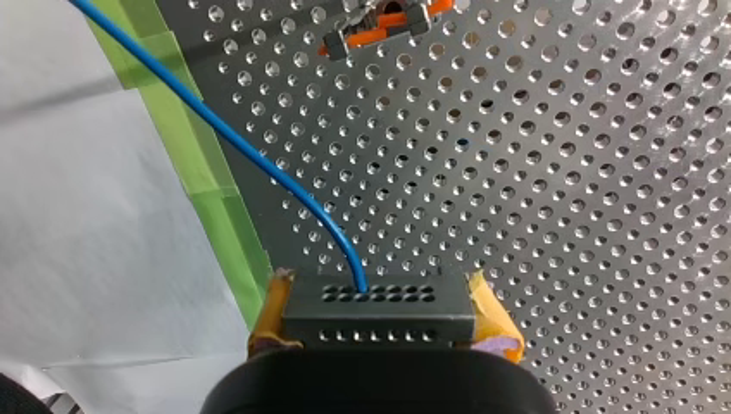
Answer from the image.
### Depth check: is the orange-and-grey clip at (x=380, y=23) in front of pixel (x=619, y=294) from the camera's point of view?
Yes

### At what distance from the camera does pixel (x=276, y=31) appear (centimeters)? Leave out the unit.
31.3

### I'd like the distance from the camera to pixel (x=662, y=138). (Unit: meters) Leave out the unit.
0.311

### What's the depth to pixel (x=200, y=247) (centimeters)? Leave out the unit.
40.7

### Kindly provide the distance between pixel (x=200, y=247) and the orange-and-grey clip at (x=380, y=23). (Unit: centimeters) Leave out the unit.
30.1

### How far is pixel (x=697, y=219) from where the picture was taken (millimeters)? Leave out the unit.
334

